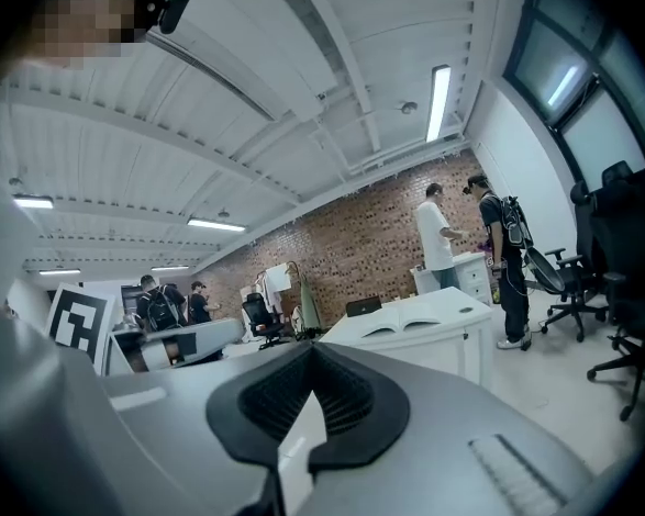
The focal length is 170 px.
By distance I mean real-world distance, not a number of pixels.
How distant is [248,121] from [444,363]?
7.945 feet

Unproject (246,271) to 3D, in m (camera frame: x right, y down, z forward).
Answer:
(-1.904, 0.341, 3.917)

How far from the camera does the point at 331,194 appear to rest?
9.823 feet

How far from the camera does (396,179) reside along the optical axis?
2.54 metres

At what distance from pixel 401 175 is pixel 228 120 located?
2593 mm

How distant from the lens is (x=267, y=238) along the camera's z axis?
364.1cm

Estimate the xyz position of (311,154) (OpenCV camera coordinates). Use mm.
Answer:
(-151, -1536, 2227)

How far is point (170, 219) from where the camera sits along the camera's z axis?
2298 millimetres

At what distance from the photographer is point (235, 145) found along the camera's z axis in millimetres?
1643

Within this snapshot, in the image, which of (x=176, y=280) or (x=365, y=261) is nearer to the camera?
(x=365, y=261)

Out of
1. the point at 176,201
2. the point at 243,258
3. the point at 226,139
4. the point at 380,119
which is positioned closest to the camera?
the point at 226,139

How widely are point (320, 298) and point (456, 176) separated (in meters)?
3.19

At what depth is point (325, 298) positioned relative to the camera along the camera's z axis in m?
3.06

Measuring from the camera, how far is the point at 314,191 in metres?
3.18

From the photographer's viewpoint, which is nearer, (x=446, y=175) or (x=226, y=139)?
(x=226, y=139)

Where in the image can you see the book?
[412,321]

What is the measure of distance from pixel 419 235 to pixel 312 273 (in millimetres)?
1983

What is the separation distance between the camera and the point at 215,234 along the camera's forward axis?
3.77m
